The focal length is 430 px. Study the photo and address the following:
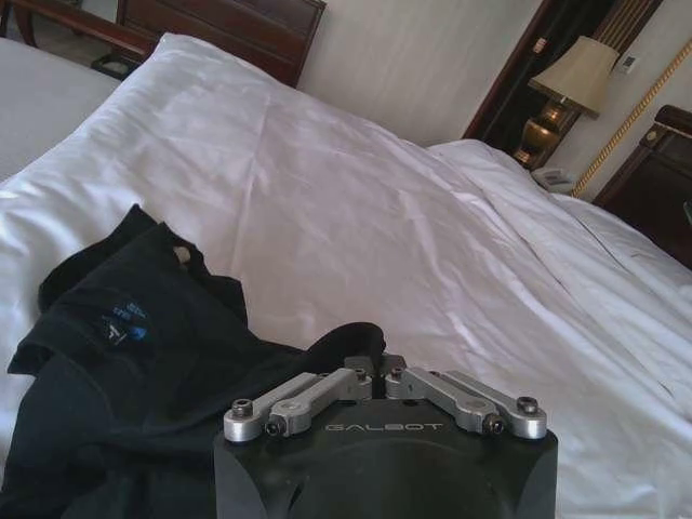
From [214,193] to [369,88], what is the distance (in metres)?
3.085

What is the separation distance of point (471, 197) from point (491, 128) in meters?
2.556

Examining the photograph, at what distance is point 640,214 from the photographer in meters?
1.985

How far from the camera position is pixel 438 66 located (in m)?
3.422

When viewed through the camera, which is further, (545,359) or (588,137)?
(588,137)

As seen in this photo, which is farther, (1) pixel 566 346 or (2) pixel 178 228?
(1) pixel 566 346

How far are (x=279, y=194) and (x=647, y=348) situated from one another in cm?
79.8

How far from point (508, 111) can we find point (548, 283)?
2.909 meters

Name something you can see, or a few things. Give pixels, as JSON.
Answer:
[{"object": "small blue label", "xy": [128, 322]}]

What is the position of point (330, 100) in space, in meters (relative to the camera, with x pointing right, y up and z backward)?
(-0.137, 1.338, -3.444)

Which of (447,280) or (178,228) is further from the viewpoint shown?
(447,280)

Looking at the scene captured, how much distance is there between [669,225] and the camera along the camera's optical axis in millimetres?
1845

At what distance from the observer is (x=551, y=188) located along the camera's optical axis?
2.236 metres

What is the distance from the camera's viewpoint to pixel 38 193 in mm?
526

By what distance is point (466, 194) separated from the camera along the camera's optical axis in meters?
1.370

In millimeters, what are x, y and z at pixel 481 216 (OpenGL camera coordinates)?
(403, 145, -1275)

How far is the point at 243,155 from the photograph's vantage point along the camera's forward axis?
85.6cm

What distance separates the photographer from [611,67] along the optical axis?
2261mm
